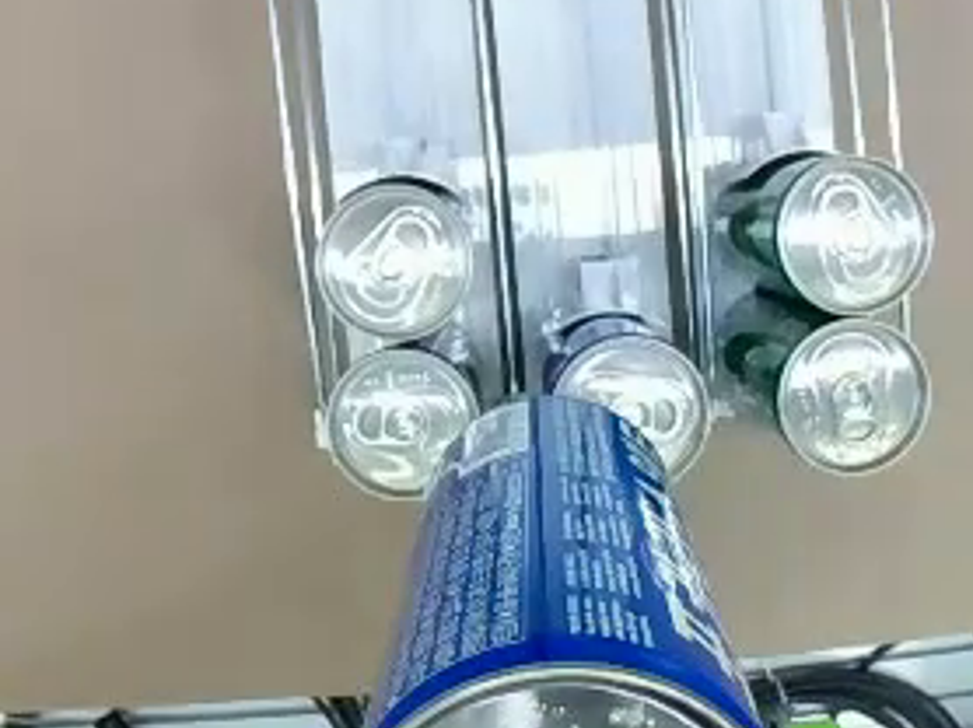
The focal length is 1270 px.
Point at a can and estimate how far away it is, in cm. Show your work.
Pixel: (838, 383)
Opposite edges: (801, 460), (837, 321)
Size in the image = sqrt((837 - 801)^2 + (460 - 321)^2) = 144 px
True size ≈ 4.6 cm
Depth = focal length * true size / size in the image = 1270 * 4.6 / 144 = 40.6 cm
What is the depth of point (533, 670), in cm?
12.7
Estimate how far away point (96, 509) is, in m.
0.562
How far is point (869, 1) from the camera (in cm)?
50.4
